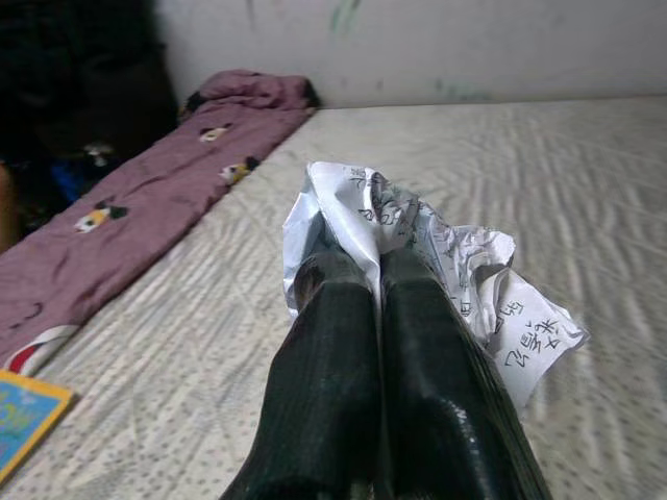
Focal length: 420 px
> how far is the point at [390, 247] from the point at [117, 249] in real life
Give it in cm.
Straight line: 84.6cm.
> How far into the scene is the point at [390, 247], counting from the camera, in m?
Roughly 0.110m.
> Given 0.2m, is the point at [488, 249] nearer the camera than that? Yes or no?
Yes
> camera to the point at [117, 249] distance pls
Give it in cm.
Roughly 83.3cm.
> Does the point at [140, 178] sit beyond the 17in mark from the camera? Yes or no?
Yes
